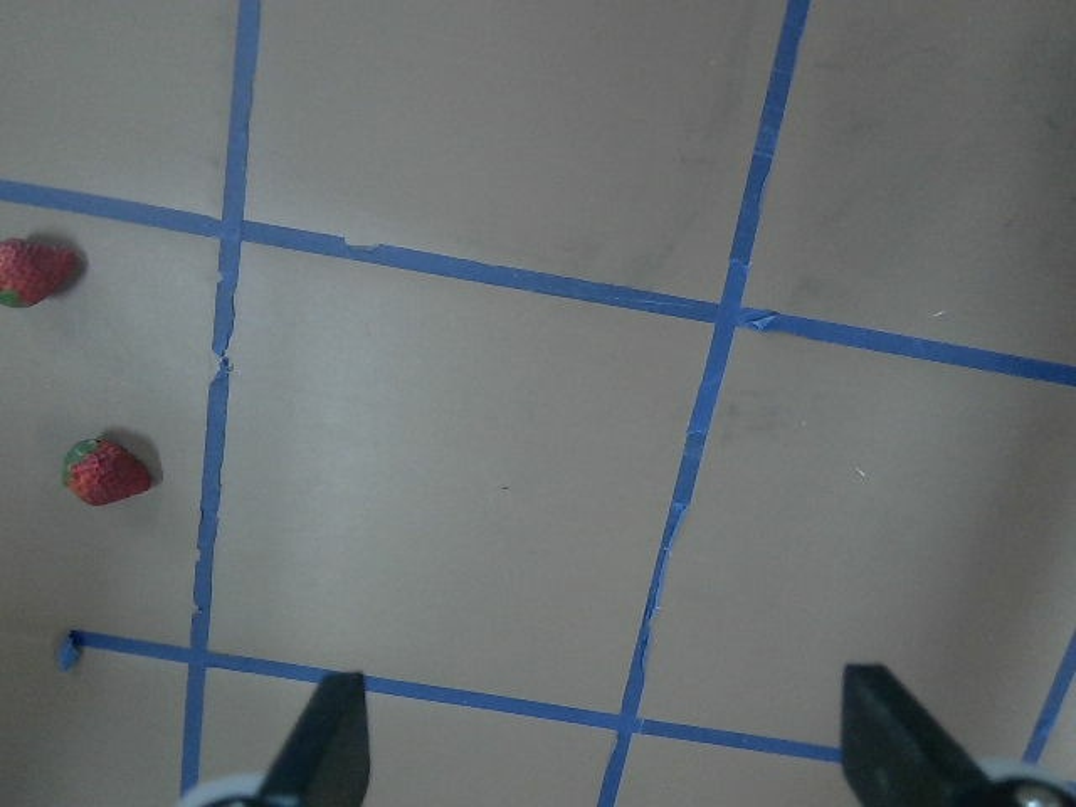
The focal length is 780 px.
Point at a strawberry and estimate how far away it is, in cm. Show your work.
Pixel: (103, 471)
Opposite edges: (107, 441), (107, 503)
Size in pixels = 503 - 441 = 62 px
True size ≈ 3.1 cm
Depth = focal length * true size / size in pixels = 780 * 3.1 / 62 = 39.0 cm
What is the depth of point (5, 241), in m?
0.355
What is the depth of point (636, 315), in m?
0.381
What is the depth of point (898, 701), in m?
0.128
